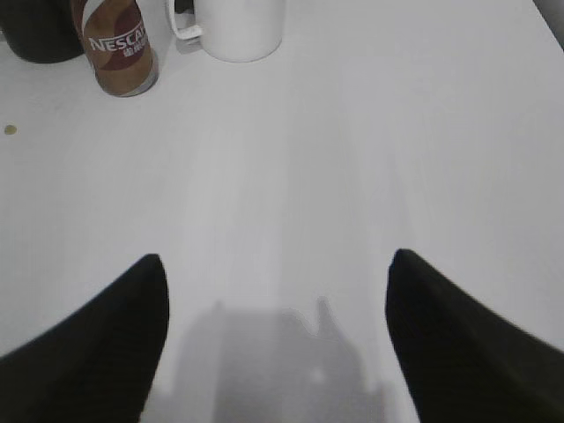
1. Exchanging the white mug with the bottle located at (110, 28), does the white mug travel toward the image's left or right side?
left
2. If a tool sweeps the bottle located at (110, 28) rightward in the camera image, does the bottle located at (110, 28) get closer to the white mug?
yes
